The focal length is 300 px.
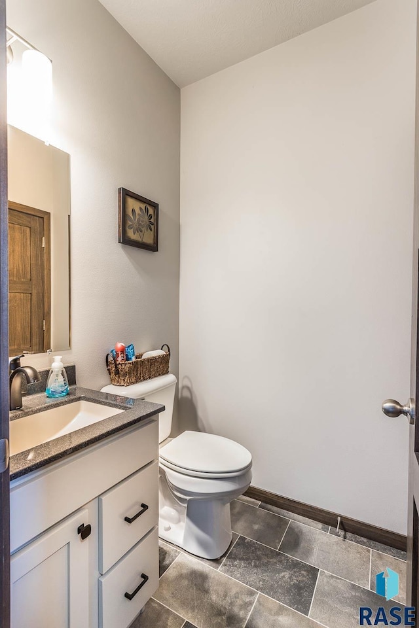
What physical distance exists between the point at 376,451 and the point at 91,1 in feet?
8.65

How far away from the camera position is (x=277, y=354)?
1.81 m

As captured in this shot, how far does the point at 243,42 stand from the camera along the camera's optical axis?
5.72 feet

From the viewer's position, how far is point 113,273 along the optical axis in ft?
5.29

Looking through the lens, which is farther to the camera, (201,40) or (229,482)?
(201,40)

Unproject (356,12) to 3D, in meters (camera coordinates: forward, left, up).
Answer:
(1.55, -0.75, 1.54)

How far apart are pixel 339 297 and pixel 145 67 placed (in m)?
1.76

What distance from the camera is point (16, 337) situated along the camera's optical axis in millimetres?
1177

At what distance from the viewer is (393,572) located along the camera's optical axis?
138cm

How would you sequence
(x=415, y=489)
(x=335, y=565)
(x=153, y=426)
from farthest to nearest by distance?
(x=335, y=565) > (x=153, y=426) > (x=415, y=489)

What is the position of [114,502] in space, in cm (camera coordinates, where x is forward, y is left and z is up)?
(98, 31, -61)

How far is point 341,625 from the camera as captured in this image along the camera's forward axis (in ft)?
3.76

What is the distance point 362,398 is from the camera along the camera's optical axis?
1595 millimetres

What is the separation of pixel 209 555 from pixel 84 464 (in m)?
0.98

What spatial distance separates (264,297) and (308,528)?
1310 millimetres

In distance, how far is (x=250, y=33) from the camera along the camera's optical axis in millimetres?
1689

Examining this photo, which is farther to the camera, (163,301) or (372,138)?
(163,301)

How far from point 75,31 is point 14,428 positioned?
1707mm

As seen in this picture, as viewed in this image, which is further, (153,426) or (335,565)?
(335,565)

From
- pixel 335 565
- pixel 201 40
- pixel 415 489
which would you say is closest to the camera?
pixel 415 489

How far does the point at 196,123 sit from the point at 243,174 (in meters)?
0.56

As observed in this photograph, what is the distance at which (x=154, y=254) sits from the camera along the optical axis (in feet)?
6.32

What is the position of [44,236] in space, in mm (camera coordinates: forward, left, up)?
(1268, 690, 325)
